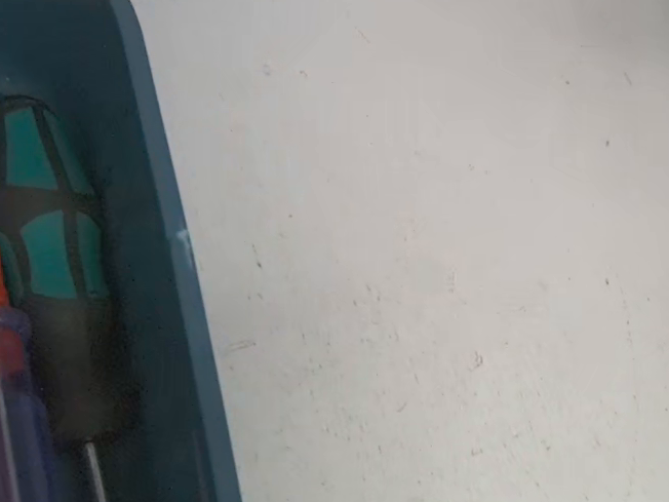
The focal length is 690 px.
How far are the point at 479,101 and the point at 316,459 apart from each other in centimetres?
19.5

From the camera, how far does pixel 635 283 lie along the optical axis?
13.76 inches

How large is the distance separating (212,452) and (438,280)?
0.151 metres

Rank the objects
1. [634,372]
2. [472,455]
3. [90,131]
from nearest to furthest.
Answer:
[90,131] < [472,455] < [634,372]

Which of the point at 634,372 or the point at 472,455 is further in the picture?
the point at 634,372

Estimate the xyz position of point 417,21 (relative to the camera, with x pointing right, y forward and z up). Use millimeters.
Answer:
(47, 359, 109)

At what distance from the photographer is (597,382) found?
0.315m

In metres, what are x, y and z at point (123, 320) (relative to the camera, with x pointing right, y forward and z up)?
(-0.060, 0.224, -0.021)

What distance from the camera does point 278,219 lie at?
28.5cm

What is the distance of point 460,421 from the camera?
0.916 ft

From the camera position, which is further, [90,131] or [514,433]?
[514,433]

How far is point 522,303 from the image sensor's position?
31.6 cm

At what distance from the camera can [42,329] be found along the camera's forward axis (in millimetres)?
213

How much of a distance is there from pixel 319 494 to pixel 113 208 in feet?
0.370

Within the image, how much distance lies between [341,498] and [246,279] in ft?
0.274

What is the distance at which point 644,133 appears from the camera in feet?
1.312

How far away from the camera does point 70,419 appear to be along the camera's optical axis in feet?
0.683

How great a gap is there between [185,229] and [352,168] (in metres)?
0.126

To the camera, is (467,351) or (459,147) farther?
(459,147)

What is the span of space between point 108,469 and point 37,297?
0.051m

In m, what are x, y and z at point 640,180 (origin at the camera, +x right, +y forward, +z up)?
(0.183, 0.383, 0.039)

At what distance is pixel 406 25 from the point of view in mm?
355

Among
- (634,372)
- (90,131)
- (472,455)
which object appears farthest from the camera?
(634,372)
